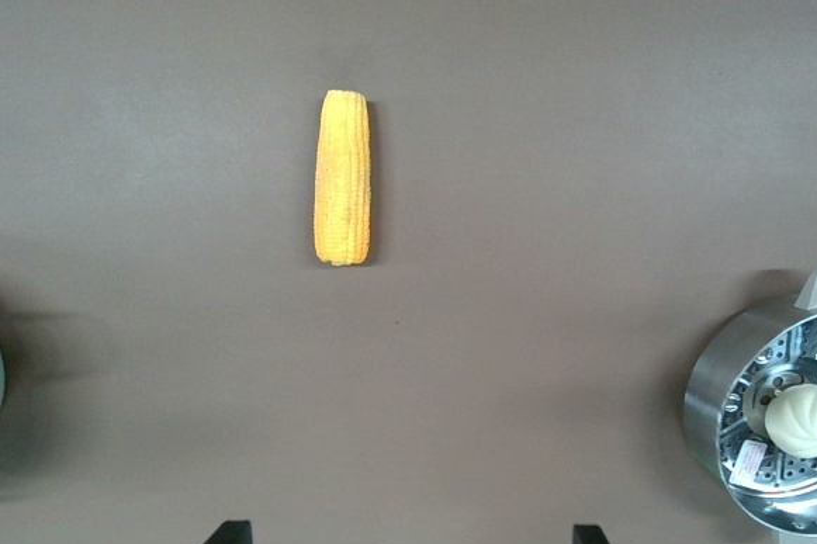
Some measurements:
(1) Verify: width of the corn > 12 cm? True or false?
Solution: false
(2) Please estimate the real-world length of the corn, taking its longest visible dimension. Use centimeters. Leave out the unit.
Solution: 15.2
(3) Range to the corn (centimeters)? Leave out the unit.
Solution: 48.8
